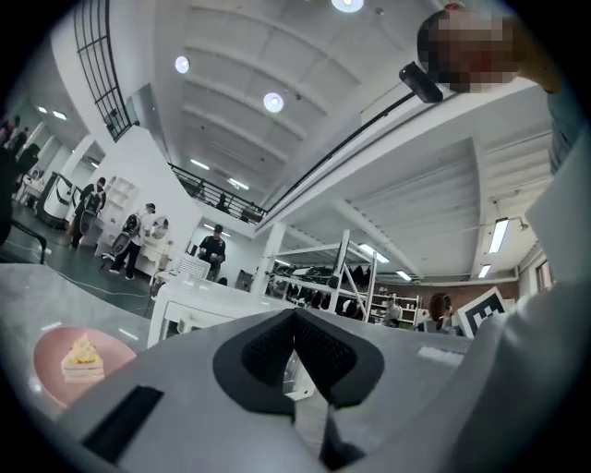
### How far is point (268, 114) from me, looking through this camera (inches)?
144.9 in

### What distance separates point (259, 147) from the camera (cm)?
483.7 cm

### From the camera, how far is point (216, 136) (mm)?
4509 mm

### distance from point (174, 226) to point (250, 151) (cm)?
421.2 cm

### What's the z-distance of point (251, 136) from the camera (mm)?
4485 mm

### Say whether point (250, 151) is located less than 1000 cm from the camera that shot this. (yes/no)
yes

